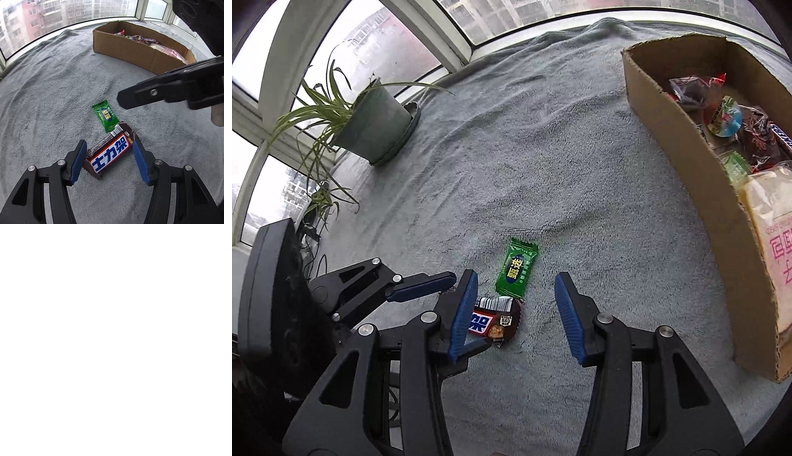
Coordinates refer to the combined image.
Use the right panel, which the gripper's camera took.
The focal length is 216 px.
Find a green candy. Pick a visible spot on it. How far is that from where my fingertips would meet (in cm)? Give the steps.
Where the fingertips would meet: pixel (514, 281), depth: about 12.9 cm
Green candy: pixel (517, 268), depth: about 16.0 cm
Forward = object depth - fingertip depth = 16.0 - 12.9 = 3.1 cm
Right of the fingertips: about 0.3 cm
Down from the fingertips: about -0.1 cm
Total distance = sqrt(forward^2 + right^2 + down^2) = sqrt(3.1^2 + 0.3^2 + (-0.1)^2) = 3.1 cm
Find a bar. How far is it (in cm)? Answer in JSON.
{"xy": [497, 317], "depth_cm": 14.5}
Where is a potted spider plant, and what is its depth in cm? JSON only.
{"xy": [371, 122], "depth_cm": 26.8}
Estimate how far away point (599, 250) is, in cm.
14.3
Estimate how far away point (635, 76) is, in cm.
11.3
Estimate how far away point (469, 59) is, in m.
0.32
